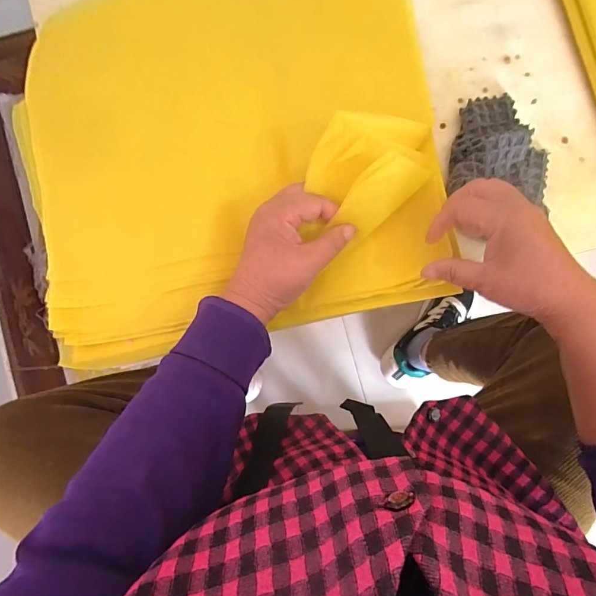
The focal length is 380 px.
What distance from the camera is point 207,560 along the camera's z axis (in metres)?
0.183

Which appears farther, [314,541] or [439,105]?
[439,105]

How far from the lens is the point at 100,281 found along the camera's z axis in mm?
360

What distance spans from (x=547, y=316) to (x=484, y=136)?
0.210 m

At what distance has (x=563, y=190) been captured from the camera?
37.6 cm

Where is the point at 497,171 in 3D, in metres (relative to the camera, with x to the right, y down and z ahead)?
(0.202, -0.125, 0.375)

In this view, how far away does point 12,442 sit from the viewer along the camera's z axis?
1.253ft

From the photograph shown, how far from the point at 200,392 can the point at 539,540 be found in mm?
218

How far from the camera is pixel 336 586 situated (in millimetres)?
148

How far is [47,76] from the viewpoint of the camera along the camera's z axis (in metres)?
0.400

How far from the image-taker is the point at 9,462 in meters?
0.376

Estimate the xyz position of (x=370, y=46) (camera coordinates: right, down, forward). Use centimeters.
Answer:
(6.9, -22.4, 36.0)

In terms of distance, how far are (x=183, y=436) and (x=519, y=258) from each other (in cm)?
26.0

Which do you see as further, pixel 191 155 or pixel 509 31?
pixel 509 31

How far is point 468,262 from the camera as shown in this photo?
283mm

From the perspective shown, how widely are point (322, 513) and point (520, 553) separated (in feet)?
0.325

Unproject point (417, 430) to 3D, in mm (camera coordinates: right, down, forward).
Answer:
(116, 128, 340)

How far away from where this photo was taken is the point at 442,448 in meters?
0.339

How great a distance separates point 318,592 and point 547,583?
0.342 feet

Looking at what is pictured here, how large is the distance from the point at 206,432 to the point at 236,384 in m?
0.041

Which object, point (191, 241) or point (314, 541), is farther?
point (191, 241)

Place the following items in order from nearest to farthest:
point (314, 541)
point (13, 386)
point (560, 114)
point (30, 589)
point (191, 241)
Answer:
point (314, 541)
point (30, 589)
point (191, 241)
point (560, 114)
point (13, 386)

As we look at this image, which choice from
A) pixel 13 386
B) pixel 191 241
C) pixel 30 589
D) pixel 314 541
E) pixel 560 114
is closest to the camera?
pixel 314 541
